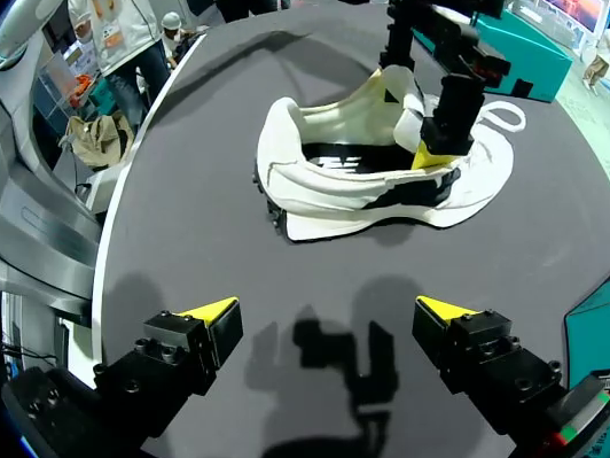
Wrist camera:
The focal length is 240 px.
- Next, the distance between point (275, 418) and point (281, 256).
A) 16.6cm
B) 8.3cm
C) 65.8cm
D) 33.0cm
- A
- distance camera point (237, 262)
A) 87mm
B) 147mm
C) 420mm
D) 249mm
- D
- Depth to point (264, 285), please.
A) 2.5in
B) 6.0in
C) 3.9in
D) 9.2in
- D
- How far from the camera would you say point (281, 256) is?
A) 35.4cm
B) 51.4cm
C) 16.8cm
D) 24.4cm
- D
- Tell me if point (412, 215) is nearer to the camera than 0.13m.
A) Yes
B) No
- B
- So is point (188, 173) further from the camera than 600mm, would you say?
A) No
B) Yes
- A
